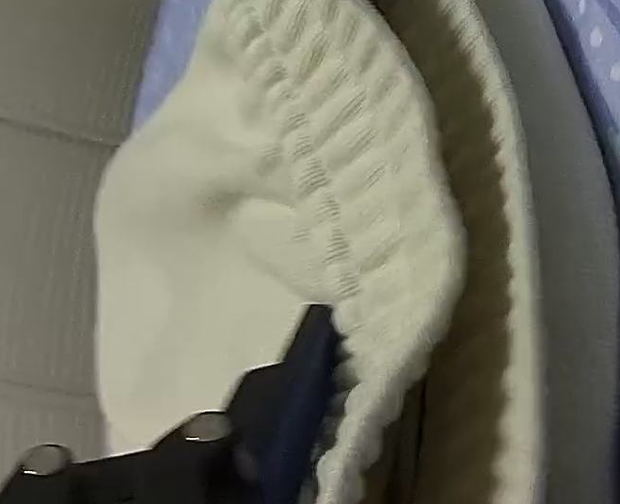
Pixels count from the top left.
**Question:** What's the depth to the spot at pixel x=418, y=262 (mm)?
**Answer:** 98 millimeters.

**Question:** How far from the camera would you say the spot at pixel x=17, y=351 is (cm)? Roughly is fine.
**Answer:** 156 centimeters.

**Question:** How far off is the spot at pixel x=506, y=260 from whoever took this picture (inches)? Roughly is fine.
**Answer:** 4 inches.

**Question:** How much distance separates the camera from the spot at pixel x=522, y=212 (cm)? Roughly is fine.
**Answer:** 9 centimeters.

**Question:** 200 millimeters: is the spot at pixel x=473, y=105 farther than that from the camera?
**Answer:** No.

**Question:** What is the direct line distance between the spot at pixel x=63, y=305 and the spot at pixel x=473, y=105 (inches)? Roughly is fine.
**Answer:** 69 inches.

